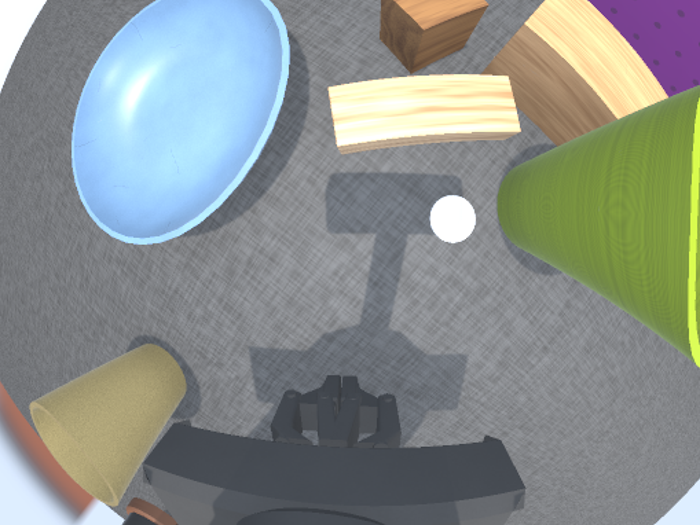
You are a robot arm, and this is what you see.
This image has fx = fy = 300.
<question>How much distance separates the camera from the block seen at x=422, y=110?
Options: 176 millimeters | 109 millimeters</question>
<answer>109 millimeters</answer>
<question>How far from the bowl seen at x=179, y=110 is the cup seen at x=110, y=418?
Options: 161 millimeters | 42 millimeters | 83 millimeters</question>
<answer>161 millimeters</answer>
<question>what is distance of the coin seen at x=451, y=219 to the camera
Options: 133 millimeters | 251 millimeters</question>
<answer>133 millimeters</answer>
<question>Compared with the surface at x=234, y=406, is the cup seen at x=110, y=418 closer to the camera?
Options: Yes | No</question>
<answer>Yes</answer>
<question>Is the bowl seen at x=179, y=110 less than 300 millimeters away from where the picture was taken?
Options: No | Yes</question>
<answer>Yes</answer>
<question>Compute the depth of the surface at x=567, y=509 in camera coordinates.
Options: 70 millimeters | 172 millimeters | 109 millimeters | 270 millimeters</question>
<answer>172 millimeters</answer>
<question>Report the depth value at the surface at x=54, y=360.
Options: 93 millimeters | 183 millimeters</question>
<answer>183 millimeters</answer>
